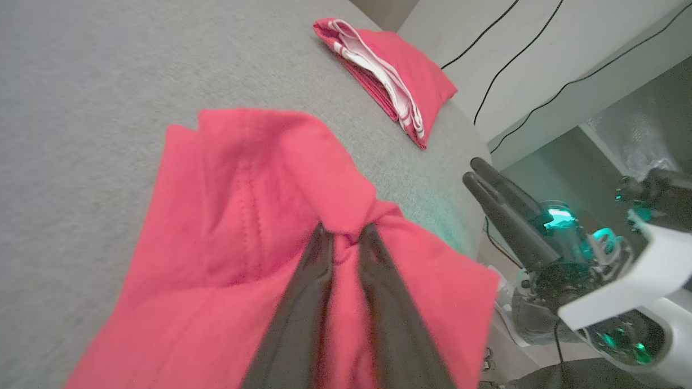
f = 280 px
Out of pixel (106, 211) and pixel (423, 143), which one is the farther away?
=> Pixel (423, 143).
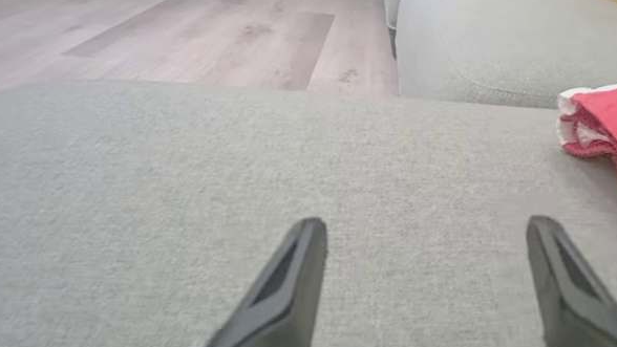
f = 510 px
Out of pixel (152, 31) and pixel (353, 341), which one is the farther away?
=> Pixel (152, 31).
